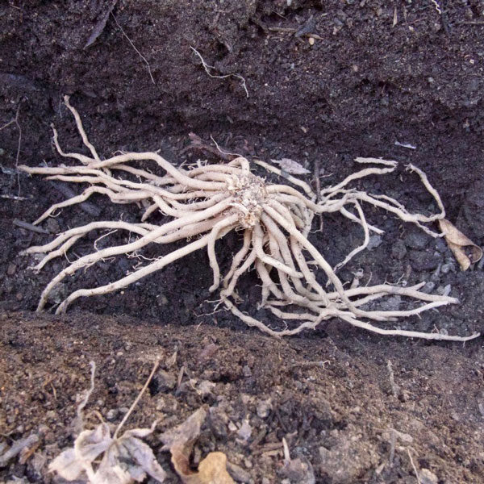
**Question:** Any idea how wide the dry brown leaf seen at column 461, row 245 is in centimeters?
**Answer:** roughly 2.0 centimetres

**Question:** Give me the range from the camera to the thin stick seen at column 136, row 399. Use centimeters.
**Answer:** roughly 52.4 centimetres

**Question:** real length of the pale white root seen at column 248, row 214 in centimeters?
**Answer:** roughly 39.9 centimetres

**Question:** Okay, and how long is the thin stick seen at column 136, row 399 in centimeters?
**Answer:** roughly 6.4 centimetres

**Question:** How far apart are the pale white root seen at column 248, row 214 and the thin stick seen at column 136, row 399 in real space, point to point in centimeters?
**Answer:** roughly 18.1 centimetres

